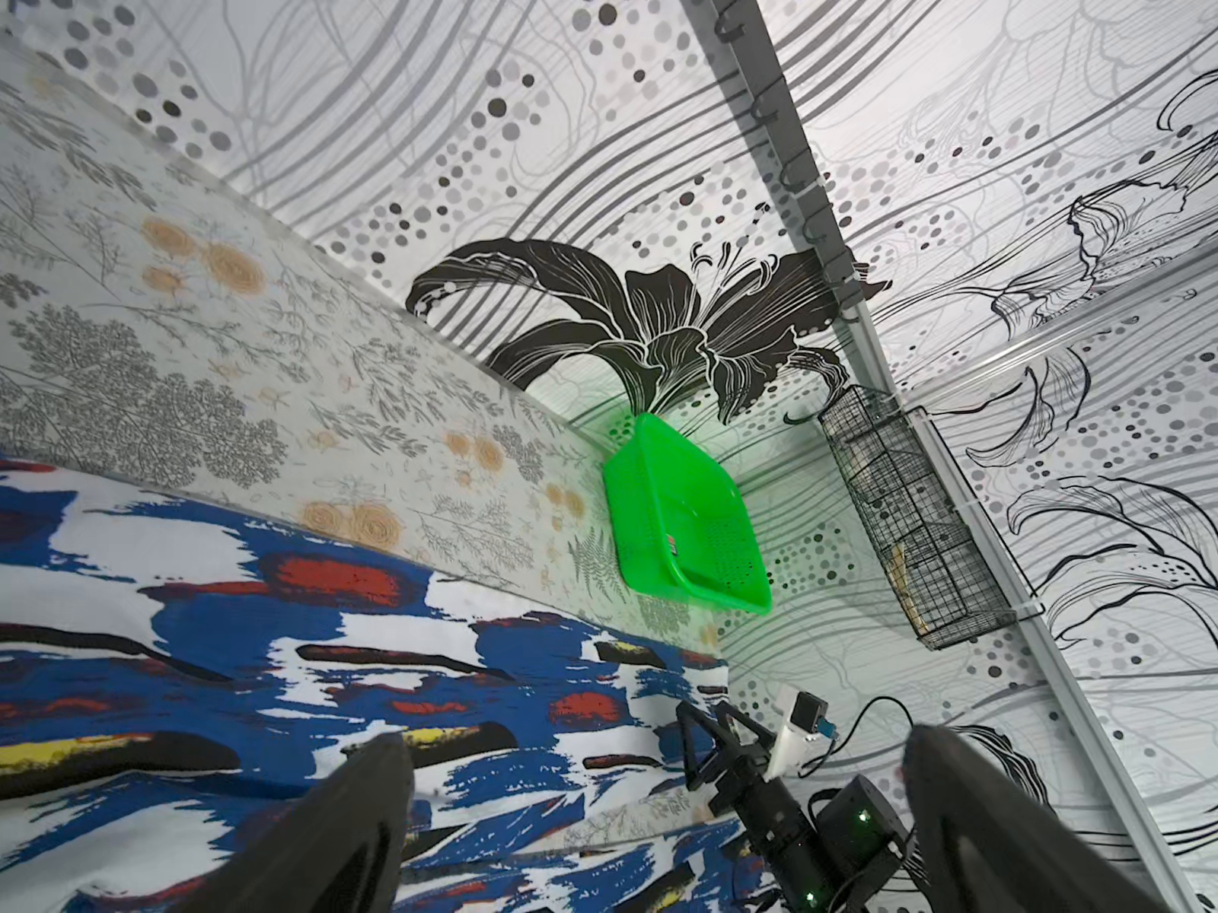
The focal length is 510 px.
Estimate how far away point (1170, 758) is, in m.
0.63
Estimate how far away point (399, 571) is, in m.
0.42
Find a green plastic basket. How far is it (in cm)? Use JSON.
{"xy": [677, 511], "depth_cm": 95.7}
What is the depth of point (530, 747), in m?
0.47
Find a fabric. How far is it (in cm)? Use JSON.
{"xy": [160, 651], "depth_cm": 28.0}
